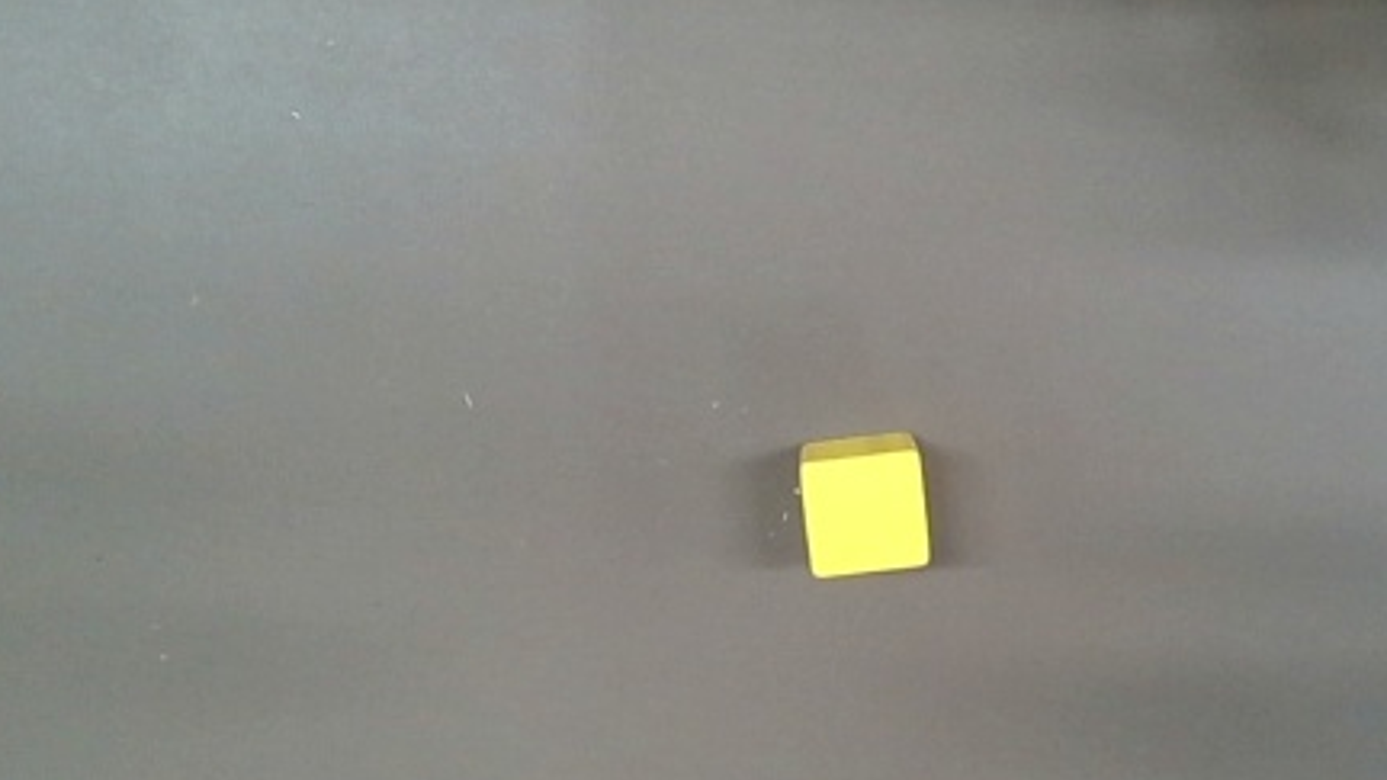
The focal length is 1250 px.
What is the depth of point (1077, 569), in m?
0.564
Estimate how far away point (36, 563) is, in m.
0.579
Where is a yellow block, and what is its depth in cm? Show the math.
Position in the image: (858, 486)
Edge pixels: (803, 511), (924, 499)
Span in the image = √((924 - 803)² + (511 - 499)²) = 122 px
True span ≈ 5.0 cm
Depth = focal length × true span / span in the image = 1250 × 5.0 / 122 = 51.2 cm
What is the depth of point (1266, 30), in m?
0.521
